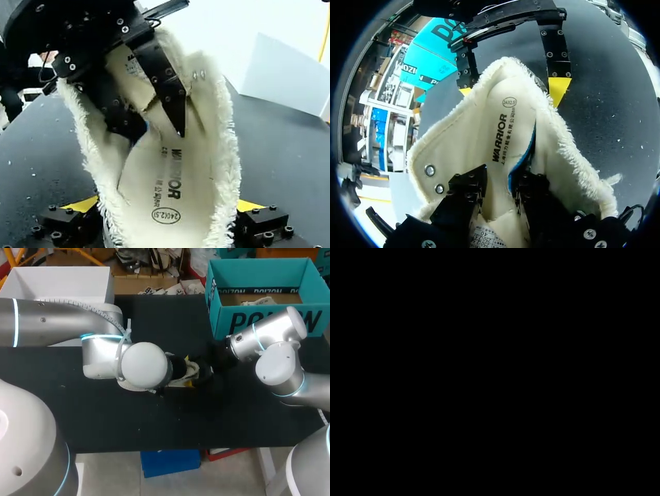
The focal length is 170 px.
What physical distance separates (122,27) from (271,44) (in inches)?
12.07

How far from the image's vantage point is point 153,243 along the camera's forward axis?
0.233 feet

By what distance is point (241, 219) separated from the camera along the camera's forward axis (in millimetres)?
67

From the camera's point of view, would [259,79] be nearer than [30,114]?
No

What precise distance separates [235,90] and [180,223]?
33.3 centimetres

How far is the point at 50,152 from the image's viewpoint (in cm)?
14.7

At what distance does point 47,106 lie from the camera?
0.217 meters

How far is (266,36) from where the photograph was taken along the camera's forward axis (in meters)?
0.256

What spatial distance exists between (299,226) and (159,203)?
0.139 meters

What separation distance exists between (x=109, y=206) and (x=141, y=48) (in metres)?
0.096

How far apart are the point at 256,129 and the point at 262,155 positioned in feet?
0.189

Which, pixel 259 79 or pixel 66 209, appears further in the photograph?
pixel 259 79

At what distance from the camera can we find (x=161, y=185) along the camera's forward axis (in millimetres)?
104

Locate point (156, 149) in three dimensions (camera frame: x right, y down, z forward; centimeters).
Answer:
(-0.6, 1.9, 12.7)

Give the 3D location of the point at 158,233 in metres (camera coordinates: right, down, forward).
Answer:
(-0.003, 0.057, 0.077)

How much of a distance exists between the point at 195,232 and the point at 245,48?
359mm

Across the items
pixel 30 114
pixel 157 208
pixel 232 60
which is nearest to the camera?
pixel 157 208

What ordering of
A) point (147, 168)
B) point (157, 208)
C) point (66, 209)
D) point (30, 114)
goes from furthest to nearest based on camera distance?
point (30, 114), point (147, 168), point (157, 208), point (66, 209)

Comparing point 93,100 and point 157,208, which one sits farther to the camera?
point 93,100

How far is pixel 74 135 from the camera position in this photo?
174 millimetres

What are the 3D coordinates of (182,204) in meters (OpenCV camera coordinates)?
(0.010, 0.047, 0.092)

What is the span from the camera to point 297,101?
0.329 metres

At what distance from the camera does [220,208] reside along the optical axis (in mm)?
71
